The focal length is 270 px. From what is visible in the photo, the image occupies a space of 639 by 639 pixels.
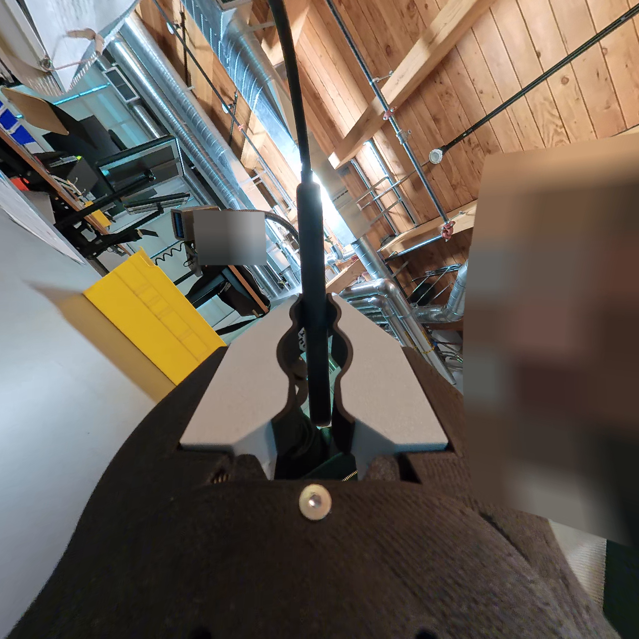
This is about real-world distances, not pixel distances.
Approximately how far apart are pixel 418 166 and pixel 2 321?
258.0cm

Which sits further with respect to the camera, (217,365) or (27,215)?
(27,215)

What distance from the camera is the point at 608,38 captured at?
1.509 metres

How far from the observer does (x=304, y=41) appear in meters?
2.804

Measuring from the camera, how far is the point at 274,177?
411.6 centimetres

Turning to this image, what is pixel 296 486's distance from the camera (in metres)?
0.052

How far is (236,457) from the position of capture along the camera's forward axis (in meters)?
0.062

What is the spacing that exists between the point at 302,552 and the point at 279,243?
516.3 cm

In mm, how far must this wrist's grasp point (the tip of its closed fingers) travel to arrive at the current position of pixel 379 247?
3839

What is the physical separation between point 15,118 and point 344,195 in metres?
2.580

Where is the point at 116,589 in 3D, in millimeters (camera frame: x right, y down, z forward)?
(-30, 41, 40)

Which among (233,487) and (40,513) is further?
(40,513)

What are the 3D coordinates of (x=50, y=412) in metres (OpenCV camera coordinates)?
(-0.155, 0.053, 0.154)

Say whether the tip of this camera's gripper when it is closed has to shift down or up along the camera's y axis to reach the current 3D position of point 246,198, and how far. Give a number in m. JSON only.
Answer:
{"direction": "up", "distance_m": 2.141}

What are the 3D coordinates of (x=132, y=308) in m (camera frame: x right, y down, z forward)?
(-0.282, -0.016, 0.405)

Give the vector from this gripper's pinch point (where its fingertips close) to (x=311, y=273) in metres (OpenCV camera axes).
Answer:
(-0.003, -0.006, -0.034)

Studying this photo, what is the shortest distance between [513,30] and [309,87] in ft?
6.914

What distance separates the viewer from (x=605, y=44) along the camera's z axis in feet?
5.023

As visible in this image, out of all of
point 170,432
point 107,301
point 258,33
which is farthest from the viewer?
point 258,33

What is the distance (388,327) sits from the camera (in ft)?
12.565

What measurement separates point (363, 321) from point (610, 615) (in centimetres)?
30.3

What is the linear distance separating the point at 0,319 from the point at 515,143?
9.644 ft

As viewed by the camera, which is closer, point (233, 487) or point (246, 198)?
point (233, 487)

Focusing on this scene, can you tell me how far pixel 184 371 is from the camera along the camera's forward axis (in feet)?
1.455

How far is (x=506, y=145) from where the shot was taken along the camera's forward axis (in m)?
2.145

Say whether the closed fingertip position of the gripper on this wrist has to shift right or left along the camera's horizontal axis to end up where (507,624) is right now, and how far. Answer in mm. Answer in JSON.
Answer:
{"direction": "right", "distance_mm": 26}

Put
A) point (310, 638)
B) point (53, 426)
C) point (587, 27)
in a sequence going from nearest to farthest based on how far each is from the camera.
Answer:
point (310, 638) < point (53, 426) < point (587, 27)
